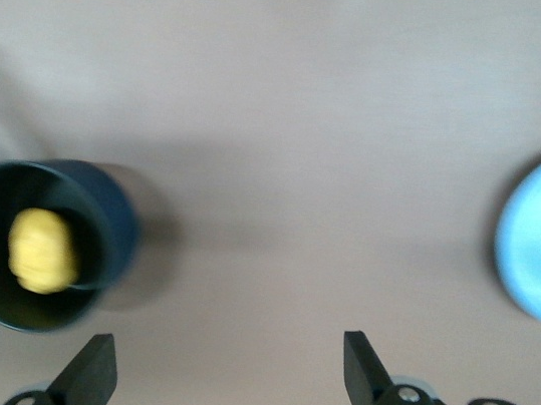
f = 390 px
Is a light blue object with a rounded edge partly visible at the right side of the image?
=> Yes, it is.
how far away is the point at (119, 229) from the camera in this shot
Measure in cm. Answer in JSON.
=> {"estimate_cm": 38.2}
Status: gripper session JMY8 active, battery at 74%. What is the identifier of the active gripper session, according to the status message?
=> The active gripper session is JMY8.
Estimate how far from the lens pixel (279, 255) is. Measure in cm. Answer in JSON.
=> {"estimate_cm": 43.0}
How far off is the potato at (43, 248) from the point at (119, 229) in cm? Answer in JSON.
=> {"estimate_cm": 8.9}
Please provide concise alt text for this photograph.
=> Yellow lump in dark blue container
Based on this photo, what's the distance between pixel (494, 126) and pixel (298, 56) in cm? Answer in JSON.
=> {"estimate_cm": 20.7}
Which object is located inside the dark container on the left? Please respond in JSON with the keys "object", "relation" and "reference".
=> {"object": "yellow lump", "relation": "in", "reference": "dark container"}
